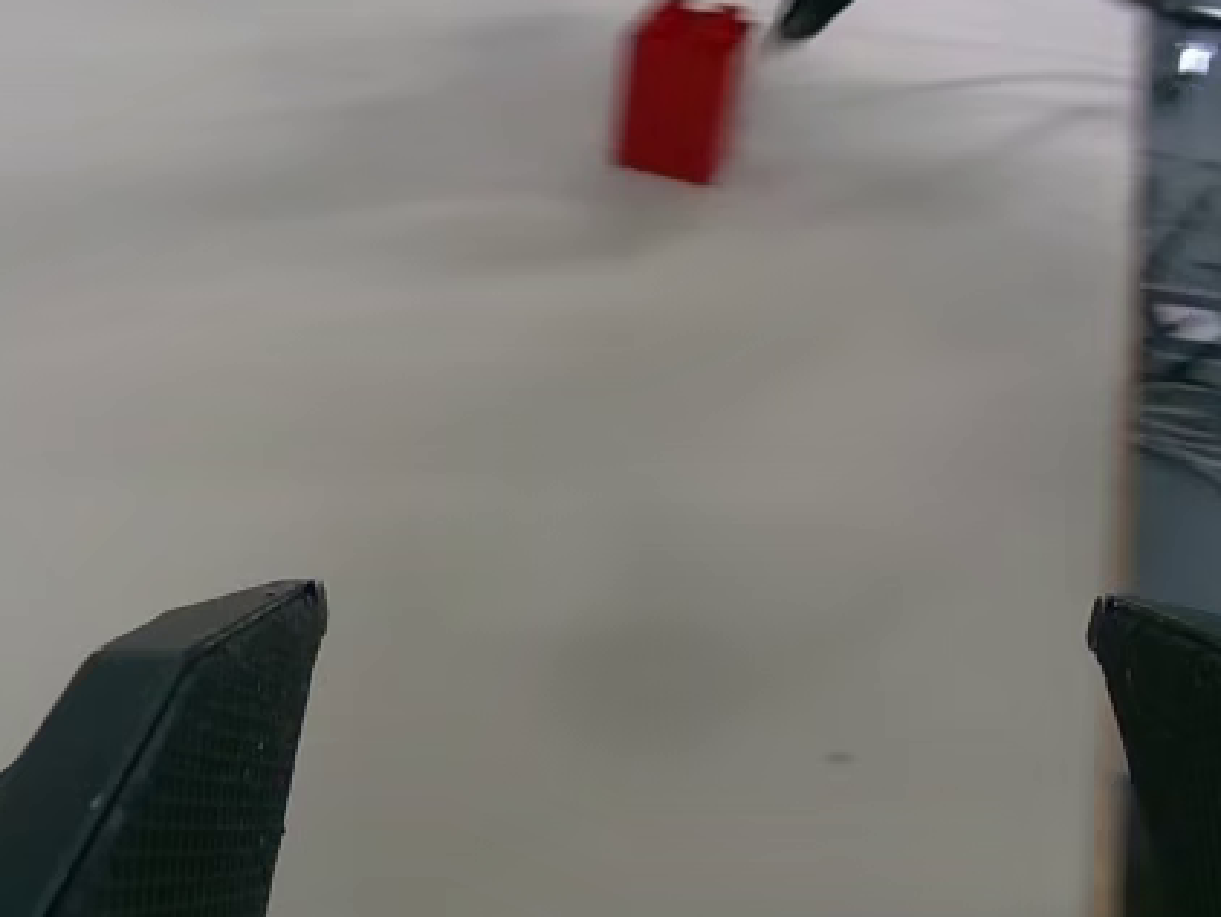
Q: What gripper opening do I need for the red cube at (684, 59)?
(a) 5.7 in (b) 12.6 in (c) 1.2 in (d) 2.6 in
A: c
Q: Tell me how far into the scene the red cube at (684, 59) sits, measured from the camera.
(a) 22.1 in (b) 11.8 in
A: b
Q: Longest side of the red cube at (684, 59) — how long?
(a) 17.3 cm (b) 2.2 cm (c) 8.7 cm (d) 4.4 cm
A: d
